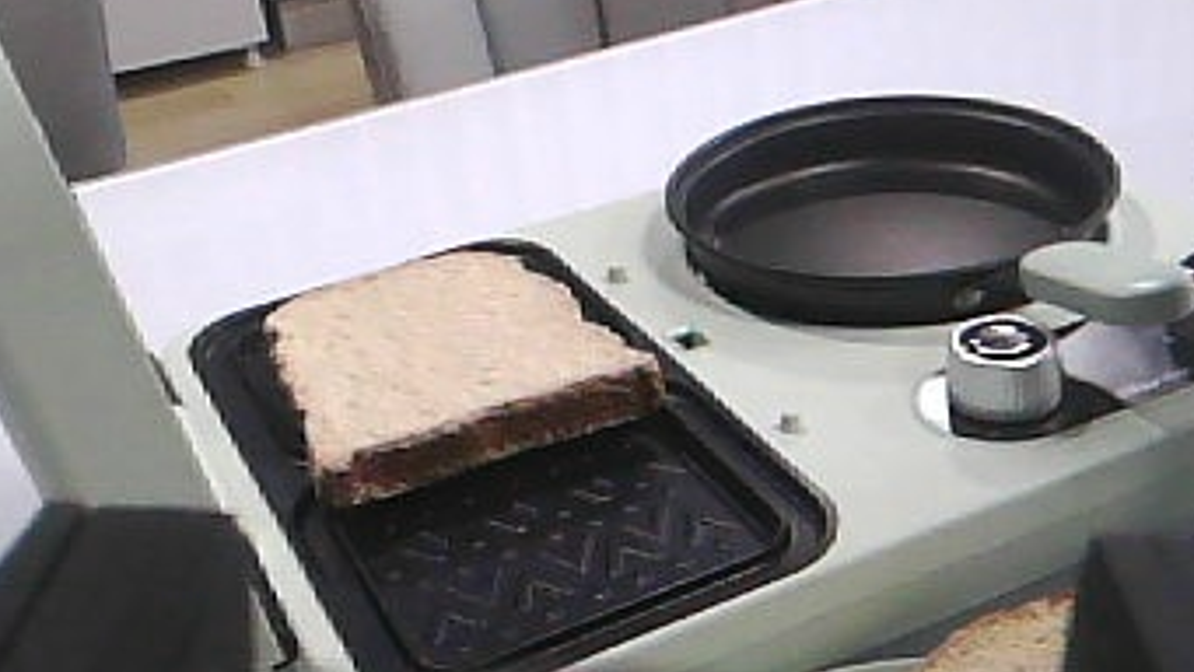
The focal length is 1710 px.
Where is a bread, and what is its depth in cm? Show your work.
Location: (435, 365)
Opposite edges: (300, 409), (587, 318)
Size in pixels = √((587 - 300)² + (409 - 318)²) = 301 px
Physical size ≈ 9.6 cm
Depth = focal length × physical size / size in pixels = 1710 × 9.6 / 301 = 54.5 cm
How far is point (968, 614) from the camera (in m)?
0.504
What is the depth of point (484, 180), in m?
0.867
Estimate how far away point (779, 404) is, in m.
0.532
